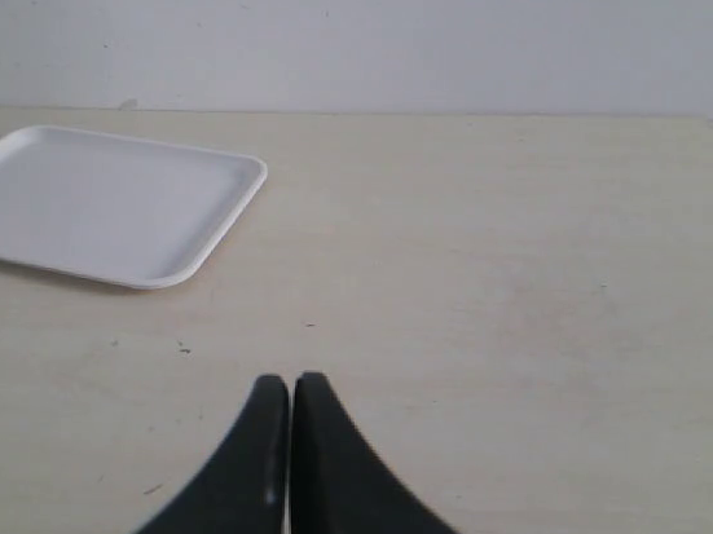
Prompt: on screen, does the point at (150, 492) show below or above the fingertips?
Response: below

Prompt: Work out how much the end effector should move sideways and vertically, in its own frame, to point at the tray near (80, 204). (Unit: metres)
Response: left by 0.170, down by 0.075

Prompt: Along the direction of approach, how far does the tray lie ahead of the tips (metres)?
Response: 0.400

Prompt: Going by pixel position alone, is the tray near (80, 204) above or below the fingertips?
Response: above

